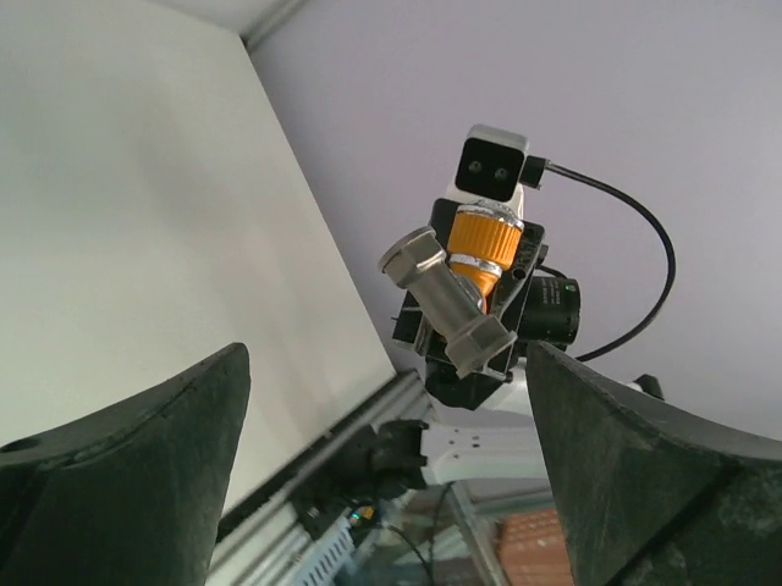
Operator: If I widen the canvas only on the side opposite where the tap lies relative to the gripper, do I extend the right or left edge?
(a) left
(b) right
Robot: a
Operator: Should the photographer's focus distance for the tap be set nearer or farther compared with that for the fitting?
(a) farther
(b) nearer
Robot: a
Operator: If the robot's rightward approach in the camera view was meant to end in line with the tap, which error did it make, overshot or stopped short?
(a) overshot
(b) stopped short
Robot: b
